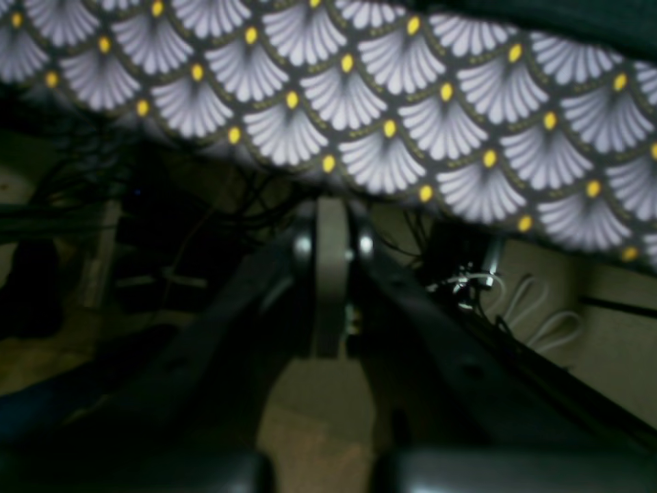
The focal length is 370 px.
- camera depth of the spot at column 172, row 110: 5.8 inches
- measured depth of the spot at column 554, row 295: 35.6 inches
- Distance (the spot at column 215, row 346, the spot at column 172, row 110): 4.6 inches
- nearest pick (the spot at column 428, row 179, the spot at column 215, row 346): The spot at column 215, row 346
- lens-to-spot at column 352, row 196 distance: 6.0 inches
